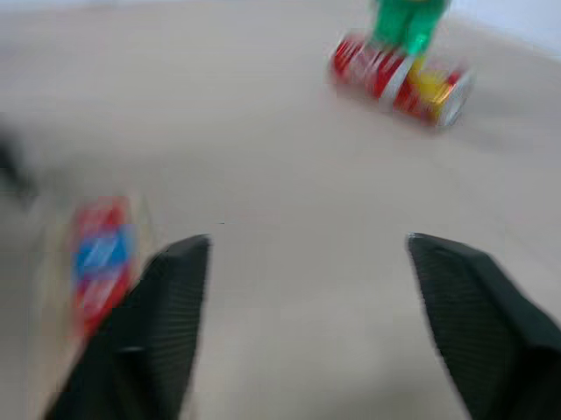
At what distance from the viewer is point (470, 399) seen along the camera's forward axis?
0.070m

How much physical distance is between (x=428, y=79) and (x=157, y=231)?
0.282 m

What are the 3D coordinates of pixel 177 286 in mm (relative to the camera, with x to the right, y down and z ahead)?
(-20, 16, 71)

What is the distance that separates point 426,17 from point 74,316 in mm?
446

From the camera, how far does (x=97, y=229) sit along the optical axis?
8.31 inches

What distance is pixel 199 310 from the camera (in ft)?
0.289

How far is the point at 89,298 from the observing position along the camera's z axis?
0.592 ft

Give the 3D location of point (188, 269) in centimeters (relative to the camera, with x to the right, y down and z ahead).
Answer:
(-2.1, 1.4, 8.0)

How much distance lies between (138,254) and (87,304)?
37 millimetres

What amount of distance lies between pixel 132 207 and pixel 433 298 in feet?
0.665

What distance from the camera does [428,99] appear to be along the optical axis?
32.2 centimetres

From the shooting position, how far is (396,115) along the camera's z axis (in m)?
0.325

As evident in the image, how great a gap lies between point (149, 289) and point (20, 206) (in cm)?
22.7

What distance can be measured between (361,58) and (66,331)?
0.355 metres

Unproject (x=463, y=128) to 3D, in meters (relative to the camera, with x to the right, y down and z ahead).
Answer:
(0.170, -0.075, 0.313)

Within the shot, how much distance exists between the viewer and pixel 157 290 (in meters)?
0.066

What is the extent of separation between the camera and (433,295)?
0.281ft

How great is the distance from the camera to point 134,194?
24.3 centimetres
